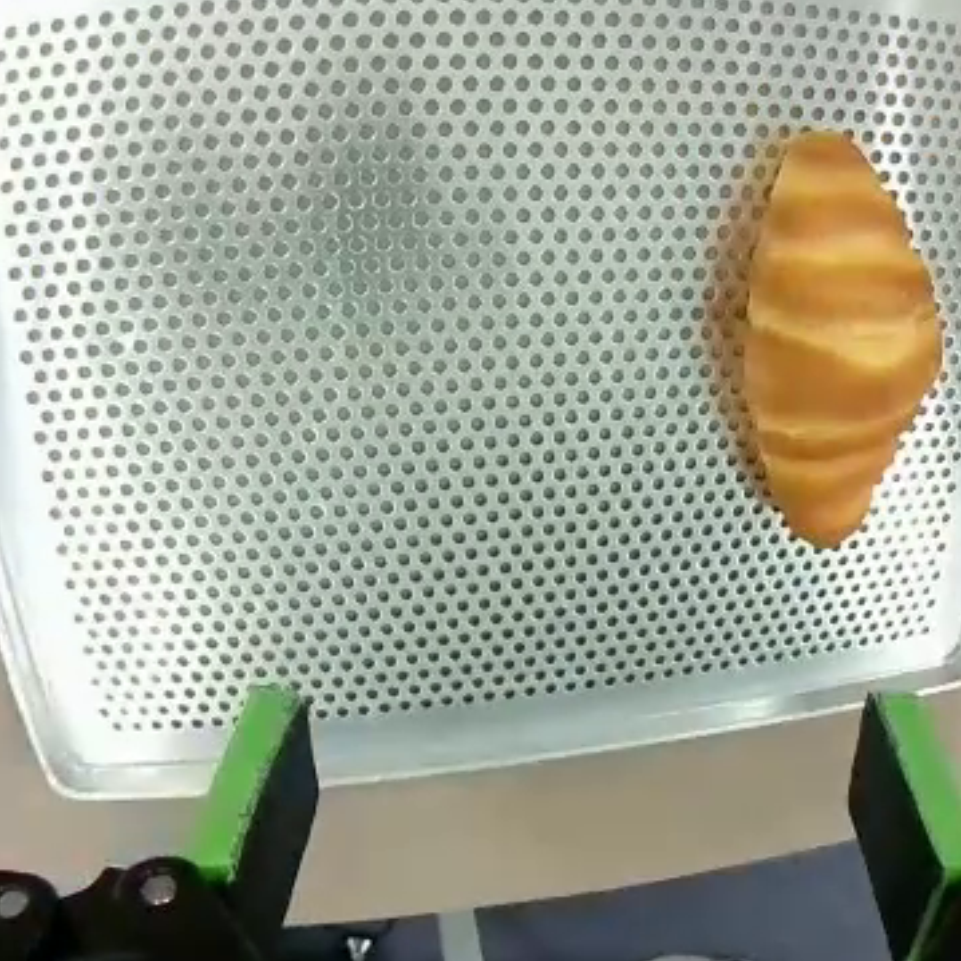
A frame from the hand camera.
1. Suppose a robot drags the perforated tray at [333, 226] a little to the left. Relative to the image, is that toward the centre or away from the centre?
Away from the centre
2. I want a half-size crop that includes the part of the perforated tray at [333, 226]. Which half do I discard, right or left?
Right
